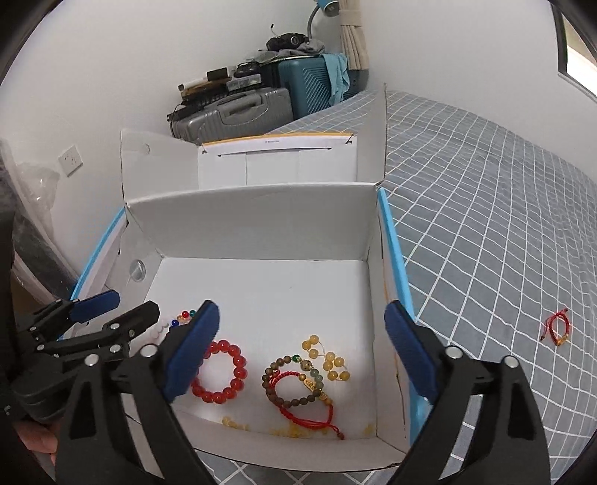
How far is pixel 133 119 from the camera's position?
1.923 feet

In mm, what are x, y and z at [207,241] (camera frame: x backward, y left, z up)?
(-294, 132, 2)

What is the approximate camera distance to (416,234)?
1.084ft

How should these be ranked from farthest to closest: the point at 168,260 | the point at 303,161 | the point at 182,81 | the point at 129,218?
the point at 182,81 > the point at 303,161 > the point at 168,260 > the point at 129,218

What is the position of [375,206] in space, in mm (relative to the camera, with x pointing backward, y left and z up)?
(-228, -74, 38)

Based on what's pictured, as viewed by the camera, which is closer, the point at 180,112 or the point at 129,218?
the point at 129,218

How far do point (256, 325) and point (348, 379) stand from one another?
0.120 m

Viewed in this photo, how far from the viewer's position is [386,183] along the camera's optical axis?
1.449ft

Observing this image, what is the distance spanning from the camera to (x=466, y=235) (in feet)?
1.044

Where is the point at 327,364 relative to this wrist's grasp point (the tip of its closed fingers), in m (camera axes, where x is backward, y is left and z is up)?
(-0.082, -0.022, -0.087)

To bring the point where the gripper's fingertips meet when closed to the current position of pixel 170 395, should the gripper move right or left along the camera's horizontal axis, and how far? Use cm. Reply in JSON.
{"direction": "left", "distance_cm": 4.5}

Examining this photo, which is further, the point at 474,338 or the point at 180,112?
the point at 180,112

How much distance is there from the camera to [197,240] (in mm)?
294

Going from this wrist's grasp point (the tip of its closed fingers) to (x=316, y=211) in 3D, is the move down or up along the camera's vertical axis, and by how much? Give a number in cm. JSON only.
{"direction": "up", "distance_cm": 7.0}

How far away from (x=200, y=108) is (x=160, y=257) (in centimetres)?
60.4

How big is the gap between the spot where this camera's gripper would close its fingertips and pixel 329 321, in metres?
0.131

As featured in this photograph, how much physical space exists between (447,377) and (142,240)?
1.231 feet

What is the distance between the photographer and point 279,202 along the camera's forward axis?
23.8 centimetres

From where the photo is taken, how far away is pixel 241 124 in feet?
2.284

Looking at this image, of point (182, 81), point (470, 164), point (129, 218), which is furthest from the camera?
point (182, 81)

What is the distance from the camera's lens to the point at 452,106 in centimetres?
72.4

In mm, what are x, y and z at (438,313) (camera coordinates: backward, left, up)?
(-232, -160, -84)

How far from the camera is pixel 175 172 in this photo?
0.370 metres

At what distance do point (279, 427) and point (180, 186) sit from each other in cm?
42.5

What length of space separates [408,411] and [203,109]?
88.3 cm

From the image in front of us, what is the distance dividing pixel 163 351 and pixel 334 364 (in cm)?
18.8

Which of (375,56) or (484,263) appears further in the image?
(375,56)
